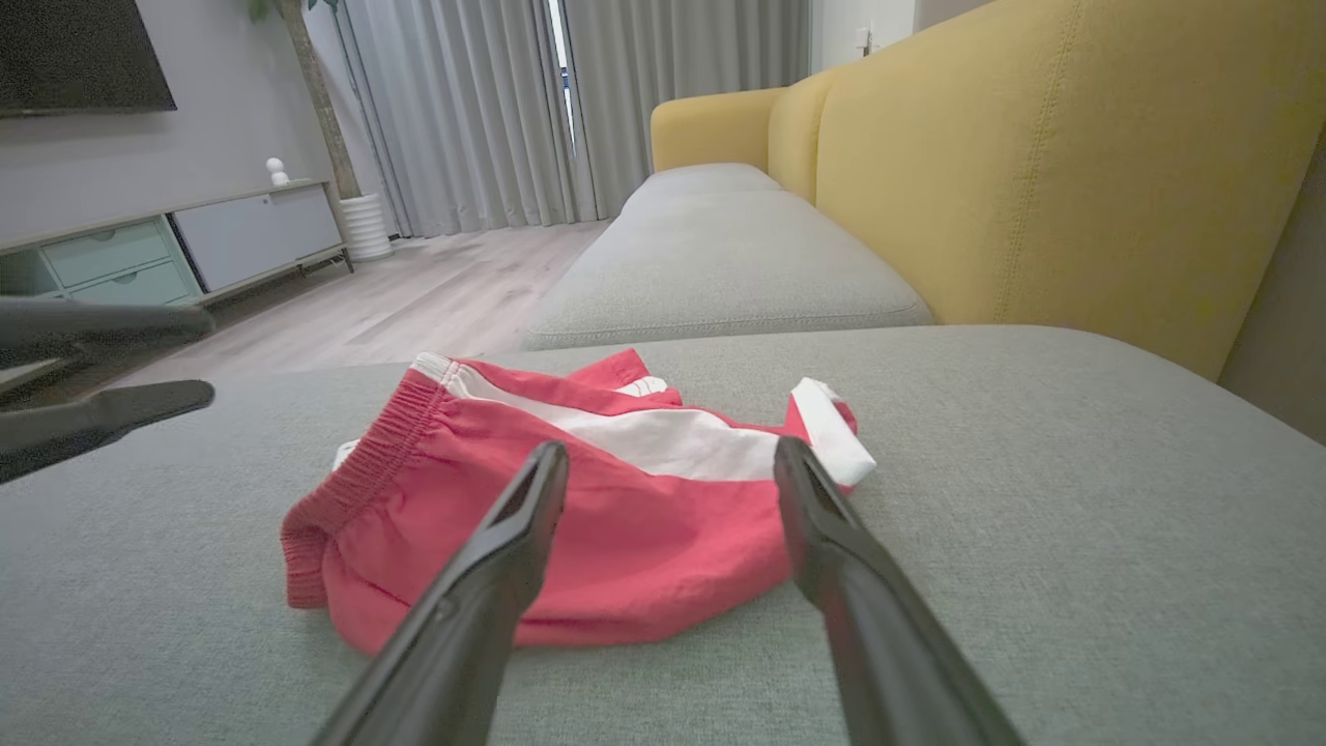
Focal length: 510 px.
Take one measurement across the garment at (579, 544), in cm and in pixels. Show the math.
True size ≈ 12.7 cm
Edge pixels: (573, 374), (583, 645)
Size in the image = sqrt((583 - 573)^2 + (645 - 374)^2) = 271 px
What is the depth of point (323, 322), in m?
2.05
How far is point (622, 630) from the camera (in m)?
0.20
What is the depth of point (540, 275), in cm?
235.7
